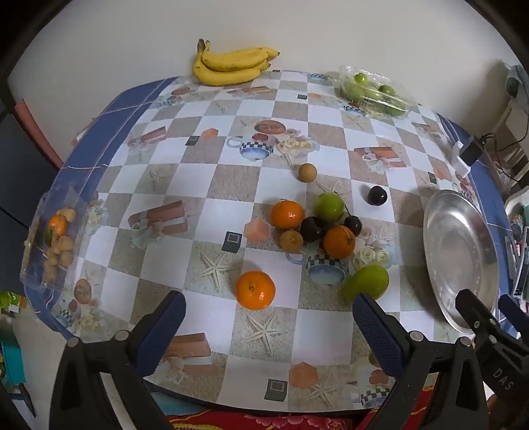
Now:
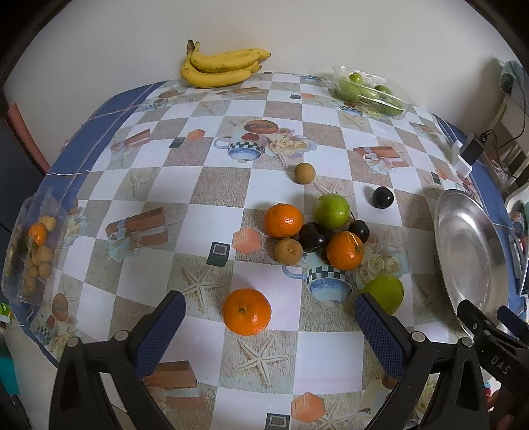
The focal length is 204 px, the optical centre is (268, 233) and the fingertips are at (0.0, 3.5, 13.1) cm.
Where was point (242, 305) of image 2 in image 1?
[252, 284]
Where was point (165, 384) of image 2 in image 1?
[183, 354]
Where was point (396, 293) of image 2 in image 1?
[383, 281]
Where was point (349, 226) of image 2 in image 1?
[344, 220]
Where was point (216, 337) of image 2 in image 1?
[228, 312]
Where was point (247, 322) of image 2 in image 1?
[255, 299]
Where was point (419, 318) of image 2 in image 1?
[405, 305]
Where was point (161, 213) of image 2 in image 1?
[180, 206]
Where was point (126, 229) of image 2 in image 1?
[148, 219]
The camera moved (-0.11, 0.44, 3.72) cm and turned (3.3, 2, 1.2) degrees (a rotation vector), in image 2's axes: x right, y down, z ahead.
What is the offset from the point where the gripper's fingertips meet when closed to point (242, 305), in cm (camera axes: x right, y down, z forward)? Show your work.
Match in image 1: (252, 284)
Lens distortion: small
With the camera's turn undone = (252, 284) rotated by (-3.3, -2, -1.2) degrees = (246, 297)
Disparity in y = 297 - 305 = -8 px, too small to triangulate
Depth ≈ 15.0 cm
Right of the camera ≈ -2.0 cm
Down from the camera ≈ 5.6 cm
Offset = (right, down, depth) - fingertips = (-2.0, 5.6, 15.0) - (0.0, 3.5, 13.1) = (-2.0, 2.1, 1.9) cm
Between the fingers? no
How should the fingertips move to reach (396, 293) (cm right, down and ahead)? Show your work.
Match in image 1: (383, 281)
Lens distortion: too large to triangulate
Depth ≈ 15.3 cm
Right of the camera ≈ 11.7 cm
Down from the camera ≈ 5.5 cm
Offset = (right, down, depth) - fingertips = (11.7, 5.5, 15.3) - (0.0, 3.5, 13.1) = (11.7, 2.0, 2.2) cm
Between the fingers? no
